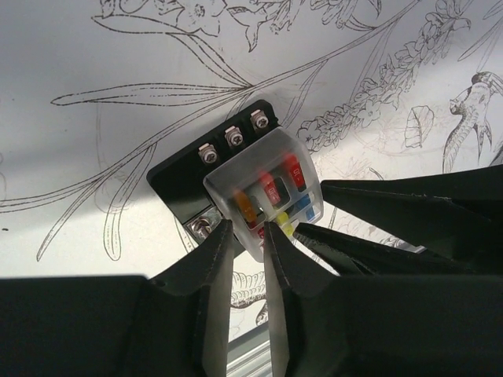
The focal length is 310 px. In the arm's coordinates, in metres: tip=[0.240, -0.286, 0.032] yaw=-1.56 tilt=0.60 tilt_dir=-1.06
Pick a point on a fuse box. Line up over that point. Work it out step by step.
Fuse box: pixel (247, 173)
Spot straight below the gripper: (239, 226)
Gap right in the picture ≈ 0.008 m
Gap up in the picture ≈ 0.025 m
Picture right, in the arm's axes = (cos(yaw), sin(yaw)) = (cos(-1.56), sin(-1.56)) = (0.011, -1.000)
Picture up, in the arm's axes = (-sin(yaw), cos(yaw)) = (1.000, 0.011)
Move = gap right × picture right + gap up × picture up = 0.008 × (0.011, -1.000) + 0.025 × (1.000, 0.011) = (0.025, -0.008) m
New position = tip + move = (0.240, -0.286) + (0.025, -0.008) = (0.265, -0.294) m
Length of the move = √(0.025² + (-0.008)²) = 0.026 m
Lined up to begin with (within 0.02 m)? 0.026 ≥ 0.02, so no
